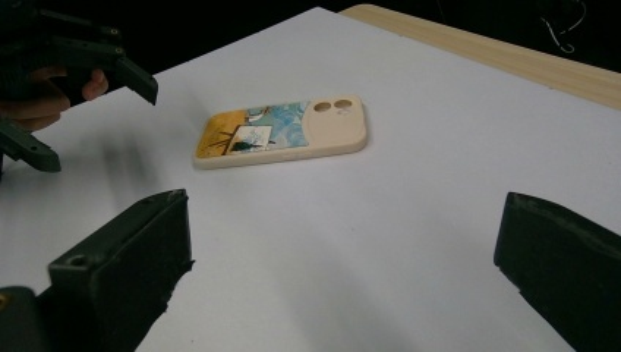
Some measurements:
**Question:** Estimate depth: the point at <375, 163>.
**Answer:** 27.2 cm

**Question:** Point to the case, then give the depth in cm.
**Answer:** <283, 132>, 30.7 cm

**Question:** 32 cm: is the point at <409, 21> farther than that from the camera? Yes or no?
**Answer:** Yes

